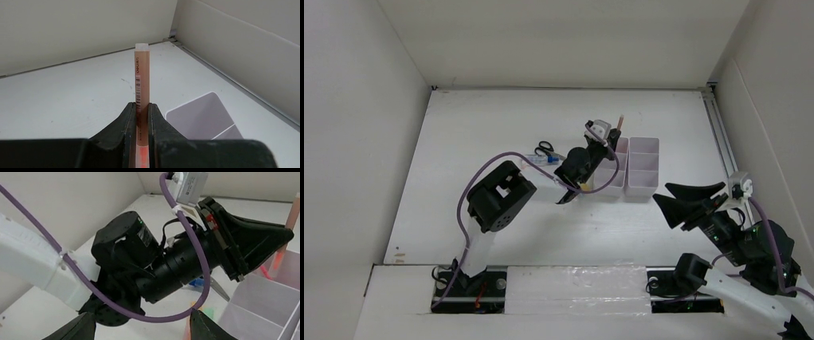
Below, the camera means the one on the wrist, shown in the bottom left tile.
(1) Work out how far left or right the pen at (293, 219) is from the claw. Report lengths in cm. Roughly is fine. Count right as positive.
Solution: 19
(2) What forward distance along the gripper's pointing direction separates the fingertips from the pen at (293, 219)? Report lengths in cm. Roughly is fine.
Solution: 22
